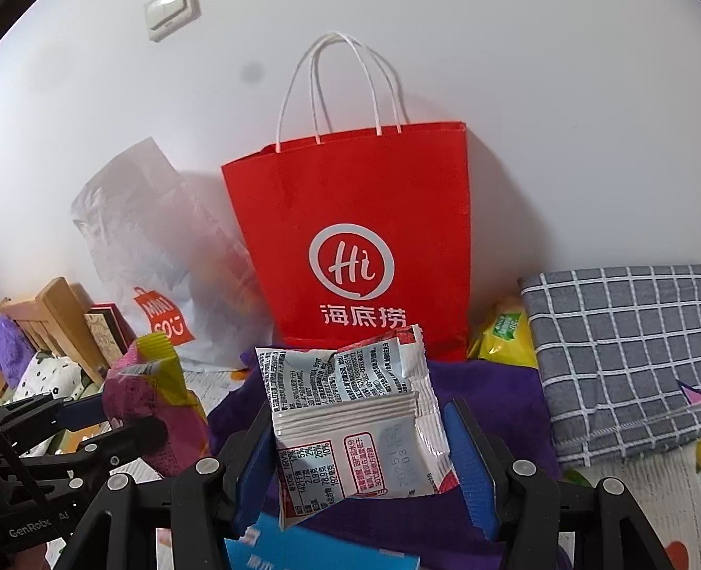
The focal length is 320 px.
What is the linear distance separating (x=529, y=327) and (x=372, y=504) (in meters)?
0.250

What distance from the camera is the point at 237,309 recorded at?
1.256 feet

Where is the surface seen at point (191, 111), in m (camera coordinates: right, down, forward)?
(-0.215, -0.240, 0.353)

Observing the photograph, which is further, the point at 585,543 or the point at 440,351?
the point at 440,351

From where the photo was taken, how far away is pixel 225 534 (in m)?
0.053

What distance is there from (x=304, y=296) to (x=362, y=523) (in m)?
0.237

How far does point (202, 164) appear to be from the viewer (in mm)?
398

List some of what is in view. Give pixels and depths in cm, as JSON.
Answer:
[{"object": "red paper bag", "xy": [360, 238], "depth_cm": 28.8}, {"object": "grey checked cloth", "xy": [627, 353], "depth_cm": 26.0}, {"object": "yellow bag", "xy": [504, 337], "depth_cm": 33.0}]

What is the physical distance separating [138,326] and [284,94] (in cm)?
38.1

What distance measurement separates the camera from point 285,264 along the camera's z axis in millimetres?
329

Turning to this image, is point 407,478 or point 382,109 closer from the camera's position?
point 407,478

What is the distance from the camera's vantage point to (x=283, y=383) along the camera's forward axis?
0.104 metres

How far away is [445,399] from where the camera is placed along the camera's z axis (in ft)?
1.061

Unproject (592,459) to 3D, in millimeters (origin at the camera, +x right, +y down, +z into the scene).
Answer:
(220, 152, 197)

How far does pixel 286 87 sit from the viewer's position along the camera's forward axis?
12.52 inches

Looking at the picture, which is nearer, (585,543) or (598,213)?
(585,543)

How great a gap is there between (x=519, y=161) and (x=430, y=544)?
0.388m

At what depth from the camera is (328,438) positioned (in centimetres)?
9.7
